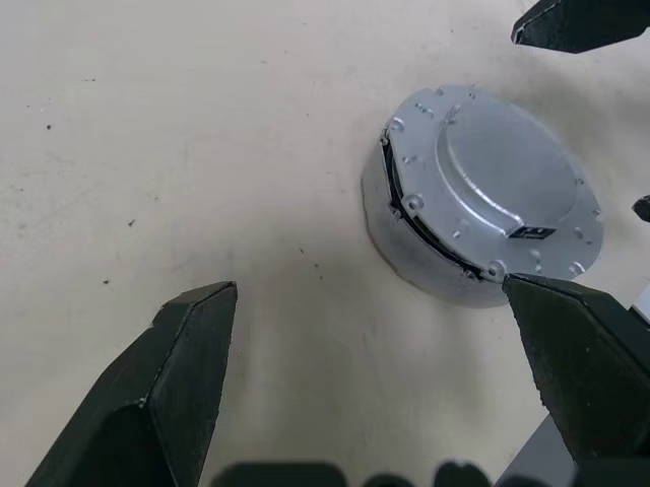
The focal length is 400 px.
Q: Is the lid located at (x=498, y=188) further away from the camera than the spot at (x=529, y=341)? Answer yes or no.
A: yes
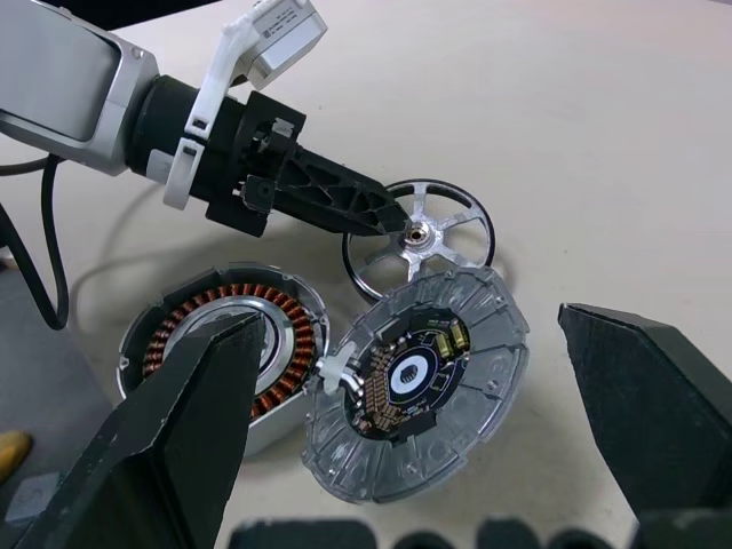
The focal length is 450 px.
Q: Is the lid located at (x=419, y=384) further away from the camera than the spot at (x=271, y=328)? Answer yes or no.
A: no
